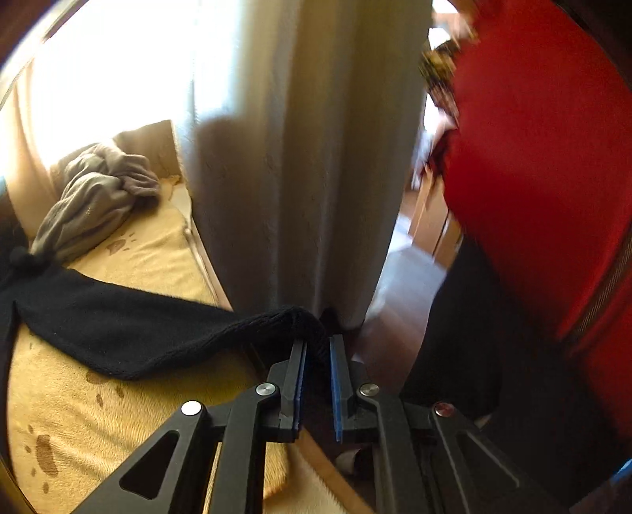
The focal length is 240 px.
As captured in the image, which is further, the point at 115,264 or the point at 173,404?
the point at 115,264

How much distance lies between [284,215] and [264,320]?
0.60 metres

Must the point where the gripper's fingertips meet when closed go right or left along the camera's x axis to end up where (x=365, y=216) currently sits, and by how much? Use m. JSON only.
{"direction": "right", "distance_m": 0.158}

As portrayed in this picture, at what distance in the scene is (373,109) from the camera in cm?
52.8

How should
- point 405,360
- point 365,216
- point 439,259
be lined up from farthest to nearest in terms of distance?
point 439,259, point 405,360, point 365,216

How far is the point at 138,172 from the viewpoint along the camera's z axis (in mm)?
324

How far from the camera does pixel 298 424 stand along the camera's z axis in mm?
68

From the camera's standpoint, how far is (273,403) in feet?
0.24

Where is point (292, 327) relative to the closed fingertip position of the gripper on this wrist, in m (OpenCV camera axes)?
(-0.014, -0.011, -0.009)

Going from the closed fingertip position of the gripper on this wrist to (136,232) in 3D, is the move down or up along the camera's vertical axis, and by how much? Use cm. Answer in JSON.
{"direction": "up", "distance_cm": 11.1}

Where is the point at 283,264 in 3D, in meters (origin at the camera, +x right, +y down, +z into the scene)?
(-0.115, -0.041, 0.800)

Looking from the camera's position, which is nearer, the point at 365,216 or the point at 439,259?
the point at 365,216

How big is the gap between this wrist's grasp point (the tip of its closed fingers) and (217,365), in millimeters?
91

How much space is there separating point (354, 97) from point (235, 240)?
20.21 inches

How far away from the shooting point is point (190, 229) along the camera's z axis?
313 millimetres

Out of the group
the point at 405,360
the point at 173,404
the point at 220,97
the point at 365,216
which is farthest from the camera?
the point at 405,360

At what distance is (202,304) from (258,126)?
18.90 inches

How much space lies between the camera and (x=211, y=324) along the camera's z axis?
0.18 m

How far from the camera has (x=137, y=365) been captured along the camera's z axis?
0.14m

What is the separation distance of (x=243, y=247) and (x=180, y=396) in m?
0.59

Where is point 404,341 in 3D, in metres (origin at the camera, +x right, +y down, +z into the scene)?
(0.428, 0.319, 1.127)

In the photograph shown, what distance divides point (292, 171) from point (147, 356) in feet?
1.81

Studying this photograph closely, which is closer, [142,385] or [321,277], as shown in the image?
[142,385]

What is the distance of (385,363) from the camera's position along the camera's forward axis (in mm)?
1032

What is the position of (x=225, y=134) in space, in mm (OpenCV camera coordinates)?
(-219, -333, 469)

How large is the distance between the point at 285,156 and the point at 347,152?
0.18 metres

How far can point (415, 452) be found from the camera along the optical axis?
0.159ft
